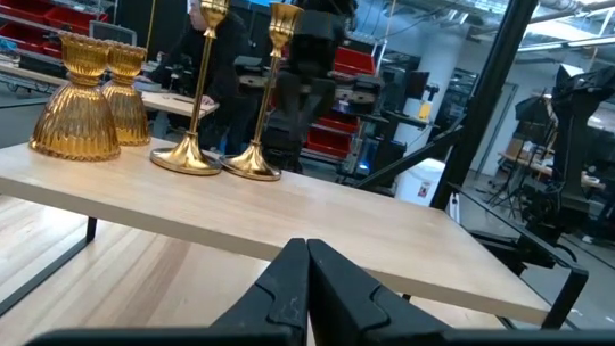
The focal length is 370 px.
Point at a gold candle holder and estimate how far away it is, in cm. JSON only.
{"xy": [74, 132], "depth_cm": 28.8}
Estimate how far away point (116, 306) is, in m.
0.36
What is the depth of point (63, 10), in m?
4.52
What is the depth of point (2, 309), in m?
0.32
